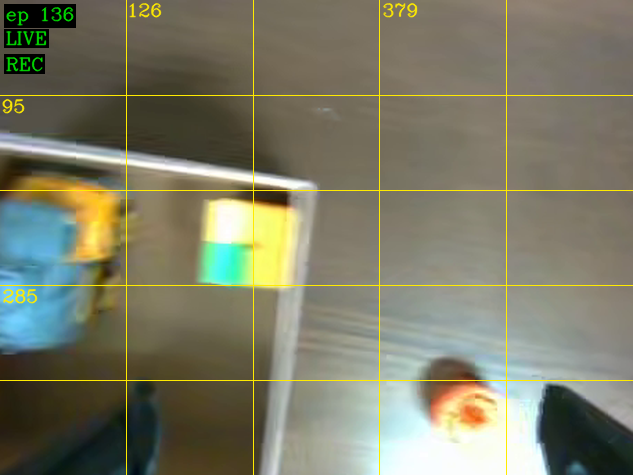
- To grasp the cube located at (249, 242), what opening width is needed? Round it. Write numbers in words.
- Two inches
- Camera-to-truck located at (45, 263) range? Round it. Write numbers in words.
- Ten inches
